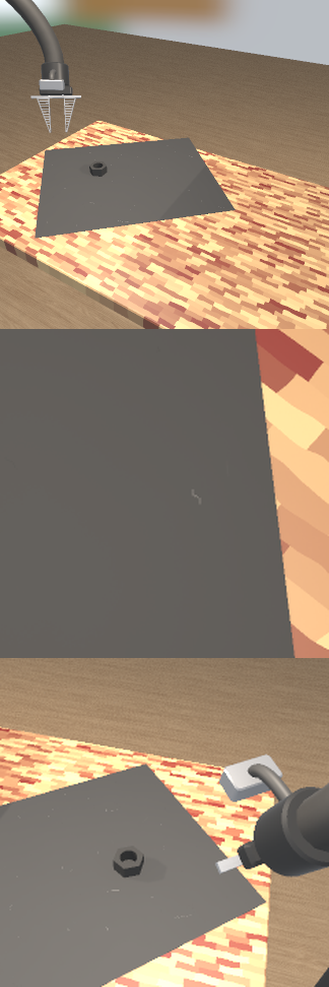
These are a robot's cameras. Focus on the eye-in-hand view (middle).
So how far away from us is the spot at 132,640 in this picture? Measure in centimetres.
18.3 cm
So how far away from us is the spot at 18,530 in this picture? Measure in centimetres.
18.8 cm
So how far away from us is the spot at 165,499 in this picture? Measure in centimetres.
19.3 cm
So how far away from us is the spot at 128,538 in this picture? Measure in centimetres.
19.0 cm
